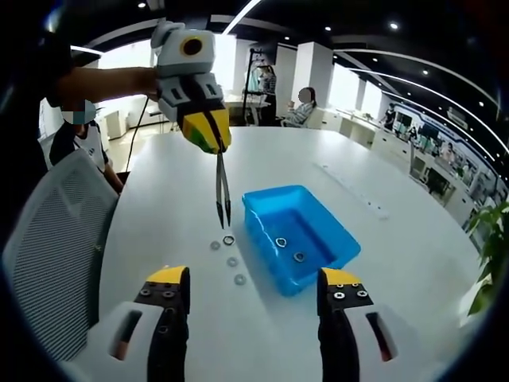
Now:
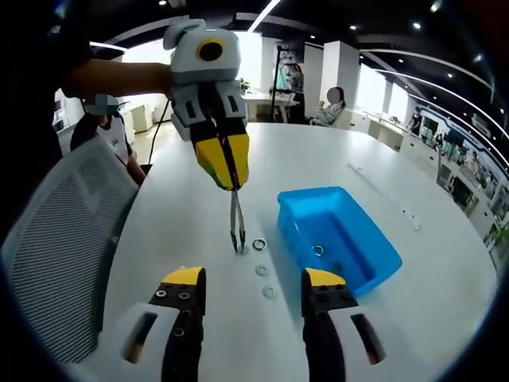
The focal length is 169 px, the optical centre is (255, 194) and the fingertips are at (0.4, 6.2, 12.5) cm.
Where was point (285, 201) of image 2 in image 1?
[249, 201]
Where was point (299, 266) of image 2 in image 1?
[264, 256]
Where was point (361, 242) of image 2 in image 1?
[322, 233]
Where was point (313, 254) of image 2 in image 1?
[277, 245]
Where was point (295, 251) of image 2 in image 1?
[260, 244]
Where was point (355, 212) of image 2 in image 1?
[316, 207]
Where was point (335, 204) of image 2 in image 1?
[296, 201]
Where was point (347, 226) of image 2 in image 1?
[308, 220]
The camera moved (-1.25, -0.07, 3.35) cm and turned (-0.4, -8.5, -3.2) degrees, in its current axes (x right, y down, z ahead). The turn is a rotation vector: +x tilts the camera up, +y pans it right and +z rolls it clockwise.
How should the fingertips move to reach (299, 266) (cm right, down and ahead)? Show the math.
In image 1: (264, 256)
Lens distortion: too large to triangulate
Estimated depth ≈ 19.0 cm
Right of the camera ≈ 5.4 cm
Down from the camera ≈ 8.8 cm
Offset = (right, down, depth) − fingertips = (5.4, 8.8, 19.0) − (0.4, 6.2, 12.5) = (5.0, 2.6, 6.5) cm
Between the fingers? no
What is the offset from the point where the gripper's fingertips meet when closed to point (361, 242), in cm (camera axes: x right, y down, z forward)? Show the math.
In image 1: (322, 233)
Lens distortion: too large to triangulate
Estimated depth ≈ 20.9 cm
Right of the camera ≈ 15.9 cm
Down from the camera ≈ 7.1 cm
Offset = (right, down, depth) − fingertips = (15.9, 7.1, 20.9) − (0.4, 6.2, 12.5) = (15.5, 0.9, 8.4) cm
Between the fingers? no
